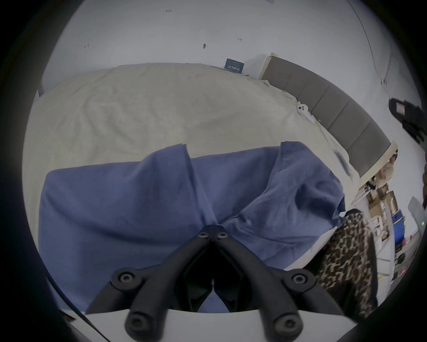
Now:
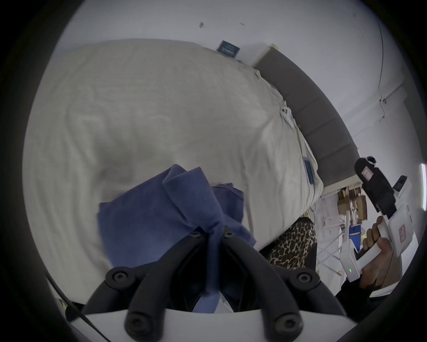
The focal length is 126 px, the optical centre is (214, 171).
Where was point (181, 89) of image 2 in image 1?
[197, 87]
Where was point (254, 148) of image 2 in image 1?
[284, 133]
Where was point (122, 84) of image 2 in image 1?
[140, 84]
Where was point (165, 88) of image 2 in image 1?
[182, 86]
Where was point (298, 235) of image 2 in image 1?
[352, 228]
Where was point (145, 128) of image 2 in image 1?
[163, 109]
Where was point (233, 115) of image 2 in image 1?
[254, 107]
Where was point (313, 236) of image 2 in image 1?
[368, 224]
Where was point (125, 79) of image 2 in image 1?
[143, 82]
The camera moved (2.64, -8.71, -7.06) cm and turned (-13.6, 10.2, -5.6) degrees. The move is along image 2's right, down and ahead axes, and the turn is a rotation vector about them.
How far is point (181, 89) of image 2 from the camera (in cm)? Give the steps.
In image 1: (197, 87)
Lens distortion: too large to triangulate
Depth ≈ 31.8 cm
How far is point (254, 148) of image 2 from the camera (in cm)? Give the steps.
In image 1: (284, 133)
Lens distortion: too large to triangulate
Depth ≈ 37.3 cm
